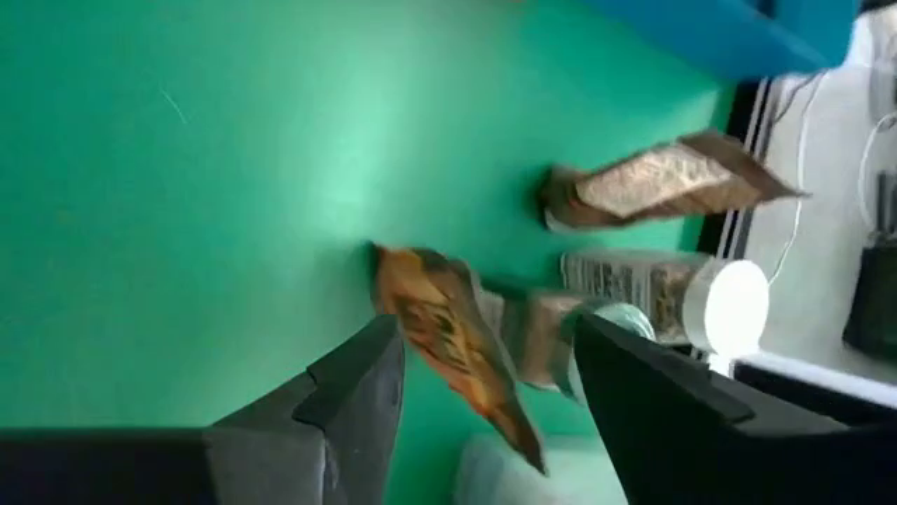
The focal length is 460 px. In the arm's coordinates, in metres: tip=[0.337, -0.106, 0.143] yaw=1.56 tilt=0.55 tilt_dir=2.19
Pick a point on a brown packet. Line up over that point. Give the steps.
Brown packet: pixel (453, 337)
Spot straight below the gripper: (354, 279)
Gap right in the picture ≈ 0.016 m
Gap up in the picture ≈ -0.014 m
Picture right, in the arm's axes = (cos(yaw), sin(yaw)) = (cos(1.56), sin(1.56)) = (0.011, 1.000)
Picture up, in the arm's axes = (-sin(yaw), cos(yaw)) = (-1.000, 0.011)
Move = gap right · picture right + gap up · picture up = 0.016 · (0.011, 1.000) + (-0.014) · (-1.000, 0.011) = (0.014, 0.016) m
New position = tip + move = (0.337, -0.106) + (0.014, 0.016) = (0.351, -0.090) m
Distance to move = √(0.014² + 0.016²) = 0.021 m
Lined up before the move (within 0.02 m)? 0.021 ≥ 0.02, so no
